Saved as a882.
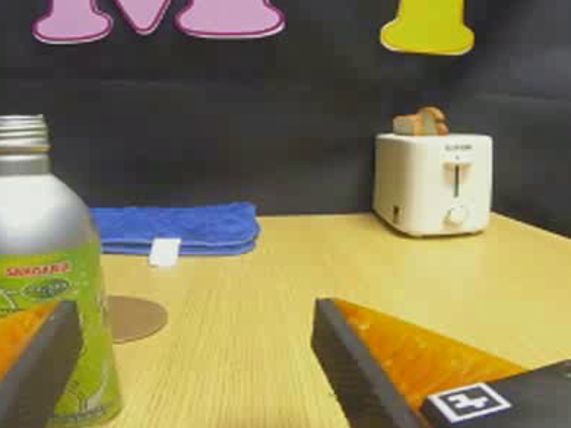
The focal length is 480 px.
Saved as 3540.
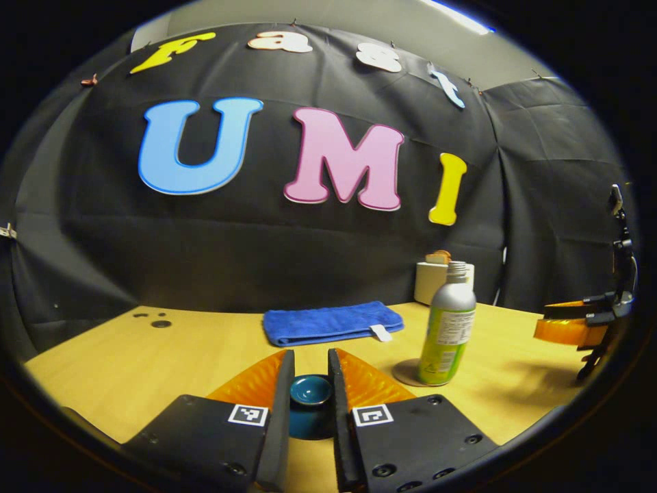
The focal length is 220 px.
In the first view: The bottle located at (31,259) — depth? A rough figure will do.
About 6 in.

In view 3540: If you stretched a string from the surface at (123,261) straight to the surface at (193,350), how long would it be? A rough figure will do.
About 15 in.

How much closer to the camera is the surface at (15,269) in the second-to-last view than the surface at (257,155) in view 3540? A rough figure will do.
13 in.

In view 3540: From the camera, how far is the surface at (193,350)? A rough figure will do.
About 12 in.

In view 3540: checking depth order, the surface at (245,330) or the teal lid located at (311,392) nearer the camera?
The teal lid located at (311,392).

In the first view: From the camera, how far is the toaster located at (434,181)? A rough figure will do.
About 22 in.

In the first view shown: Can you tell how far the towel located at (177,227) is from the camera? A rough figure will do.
About 24 in.

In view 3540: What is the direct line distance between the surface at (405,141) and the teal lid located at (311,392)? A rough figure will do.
About 30 in.

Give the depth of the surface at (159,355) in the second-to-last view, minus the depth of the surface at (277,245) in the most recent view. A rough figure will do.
-10 in.

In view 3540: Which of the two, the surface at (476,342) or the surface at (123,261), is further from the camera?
The surface at (123,261).

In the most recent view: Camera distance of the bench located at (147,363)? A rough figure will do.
About 8 in.

